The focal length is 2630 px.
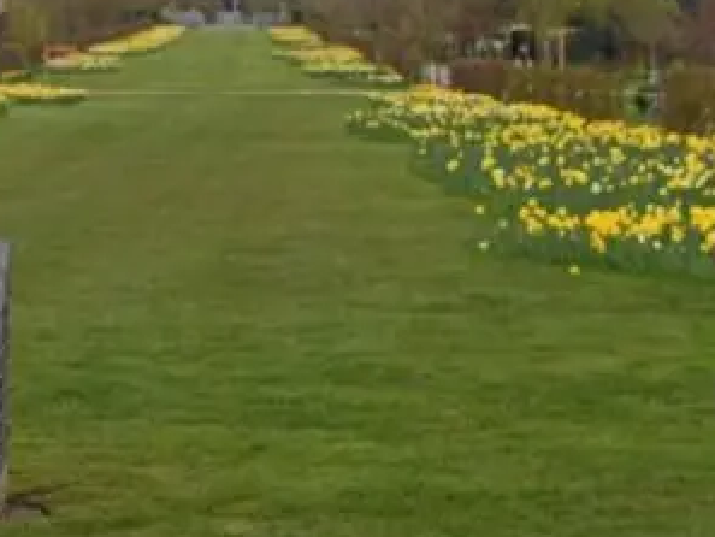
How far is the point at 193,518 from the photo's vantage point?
8536 millimetres

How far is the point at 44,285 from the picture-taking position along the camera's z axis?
16204 mm

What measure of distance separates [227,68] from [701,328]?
6431cm

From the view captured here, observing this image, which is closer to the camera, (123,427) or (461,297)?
(123,427)

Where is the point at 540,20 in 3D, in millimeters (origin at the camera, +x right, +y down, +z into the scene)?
(4520, -6130, 65156)

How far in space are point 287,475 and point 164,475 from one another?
0.44m

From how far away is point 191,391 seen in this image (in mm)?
11527

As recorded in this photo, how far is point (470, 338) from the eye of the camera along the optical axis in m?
13.5

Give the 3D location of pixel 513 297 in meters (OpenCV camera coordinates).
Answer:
(0.92, 0.17, 15.45)

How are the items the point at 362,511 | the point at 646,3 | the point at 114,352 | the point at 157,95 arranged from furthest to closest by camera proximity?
1. the point at 646,3
2. the point at 157,95
3. the point at 114,352
4. the point at 362,511

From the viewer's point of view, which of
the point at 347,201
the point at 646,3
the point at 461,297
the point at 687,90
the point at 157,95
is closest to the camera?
the point at 461,297

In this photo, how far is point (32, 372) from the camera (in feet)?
39.9

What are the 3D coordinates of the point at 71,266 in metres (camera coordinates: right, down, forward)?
(-1.91, -0.02, 17.47)

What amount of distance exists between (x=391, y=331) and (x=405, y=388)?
2.14 metres

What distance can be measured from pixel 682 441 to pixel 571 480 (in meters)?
1.01

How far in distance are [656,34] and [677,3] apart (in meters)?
10.0

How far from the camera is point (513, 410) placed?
10997 mm

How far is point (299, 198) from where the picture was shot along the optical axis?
24.2 meters

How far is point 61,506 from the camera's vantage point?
28.7 feet

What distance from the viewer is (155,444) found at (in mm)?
10112

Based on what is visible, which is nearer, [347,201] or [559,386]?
[559,386]

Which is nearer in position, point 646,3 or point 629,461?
point 629,461

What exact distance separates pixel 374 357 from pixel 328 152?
20130 millimetres
